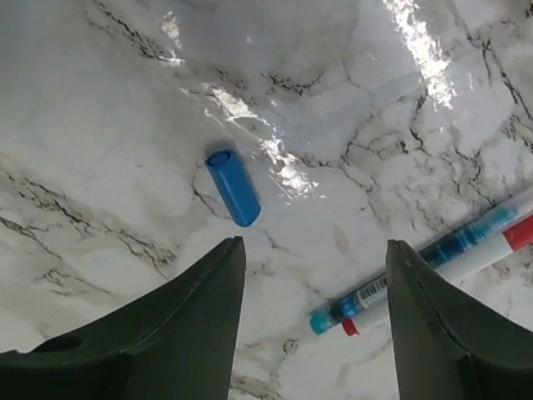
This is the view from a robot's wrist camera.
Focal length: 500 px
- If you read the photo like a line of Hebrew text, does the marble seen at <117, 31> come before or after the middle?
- after
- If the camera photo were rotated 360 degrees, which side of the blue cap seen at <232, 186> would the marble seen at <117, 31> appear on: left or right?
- left
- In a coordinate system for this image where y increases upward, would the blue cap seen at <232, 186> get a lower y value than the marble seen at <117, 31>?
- yes
